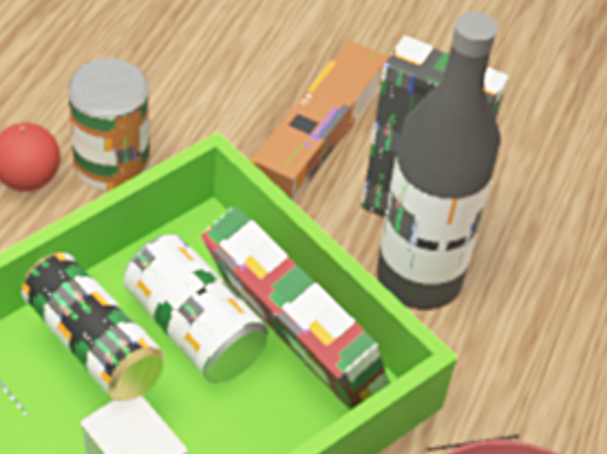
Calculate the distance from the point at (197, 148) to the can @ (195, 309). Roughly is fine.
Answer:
170 mm
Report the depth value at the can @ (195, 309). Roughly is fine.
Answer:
1116 mm
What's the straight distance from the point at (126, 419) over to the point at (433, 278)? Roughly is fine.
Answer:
295 mm
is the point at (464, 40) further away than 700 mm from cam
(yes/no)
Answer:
yes
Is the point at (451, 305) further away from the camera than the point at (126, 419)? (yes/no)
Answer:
yes
